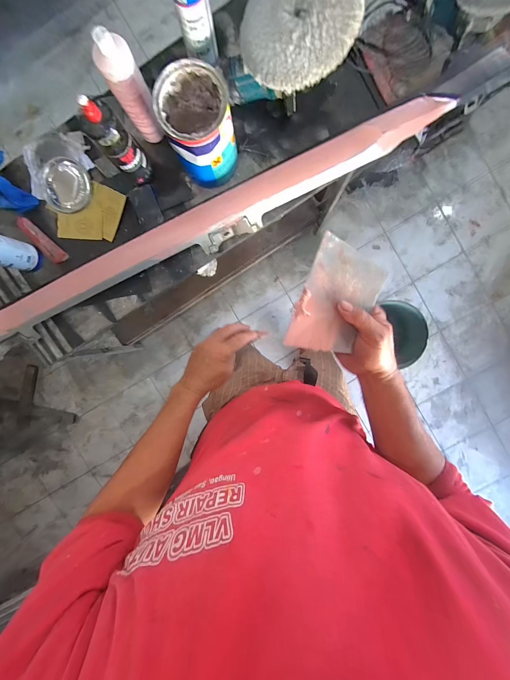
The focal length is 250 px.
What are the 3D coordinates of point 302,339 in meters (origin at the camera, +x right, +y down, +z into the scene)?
(0.062, 0.000, 0.332)

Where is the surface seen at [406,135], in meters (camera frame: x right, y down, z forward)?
(0.435, -0.587, 0.726)

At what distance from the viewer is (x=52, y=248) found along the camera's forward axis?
78.9 cm

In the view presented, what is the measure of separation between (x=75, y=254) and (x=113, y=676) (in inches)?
37.96

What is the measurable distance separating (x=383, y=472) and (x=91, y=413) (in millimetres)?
1689

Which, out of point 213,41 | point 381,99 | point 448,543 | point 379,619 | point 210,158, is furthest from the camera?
point 381,99

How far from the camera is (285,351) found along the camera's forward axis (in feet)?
4.60

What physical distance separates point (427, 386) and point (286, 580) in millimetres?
1646

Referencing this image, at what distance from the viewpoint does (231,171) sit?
2.500 ft

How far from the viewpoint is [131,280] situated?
0.79 metres

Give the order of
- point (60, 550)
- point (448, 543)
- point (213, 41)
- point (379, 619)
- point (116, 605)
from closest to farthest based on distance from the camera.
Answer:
point (379, 619)
point (116, 605)
point (448, 543)
point (60, 550)
point (213, 41)

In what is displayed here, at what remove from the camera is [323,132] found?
0.78m

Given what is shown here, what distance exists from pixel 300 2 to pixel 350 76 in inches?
26.05

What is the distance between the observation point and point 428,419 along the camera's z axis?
1.50 metres

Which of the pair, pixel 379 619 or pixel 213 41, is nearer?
pixel 379 619

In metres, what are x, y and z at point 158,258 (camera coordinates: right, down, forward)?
(-0.285, -0.242, 0.746)

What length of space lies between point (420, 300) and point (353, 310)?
1.45 m

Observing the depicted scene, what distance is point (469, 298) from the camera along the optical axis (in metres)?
1.47

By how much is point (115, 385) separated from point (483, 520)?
1637mm

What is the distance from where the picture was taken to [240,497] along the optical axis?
9.02 inches

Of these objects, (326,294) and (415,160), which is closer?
(326,294)

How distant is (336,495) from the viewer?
0.23 meters

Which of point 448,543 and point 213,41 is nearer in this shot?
point 448,543
